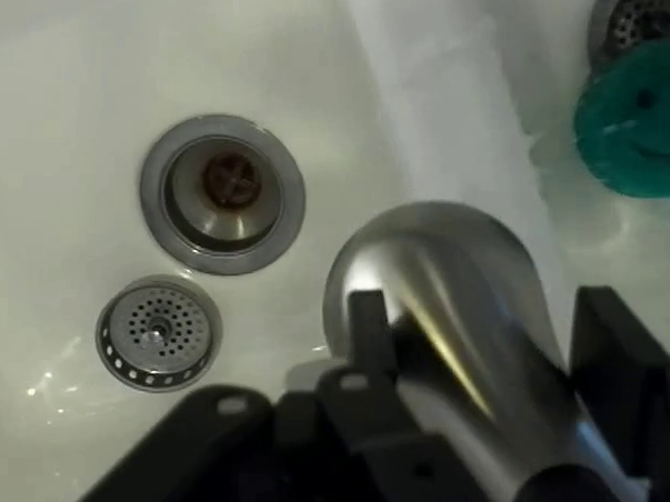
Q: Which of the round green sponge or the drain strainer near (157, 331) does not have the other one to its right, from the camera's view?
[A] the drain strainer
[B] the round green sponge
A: [B]
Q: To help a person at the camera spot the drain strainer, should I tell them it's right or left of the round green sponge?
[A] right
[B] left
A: [B]
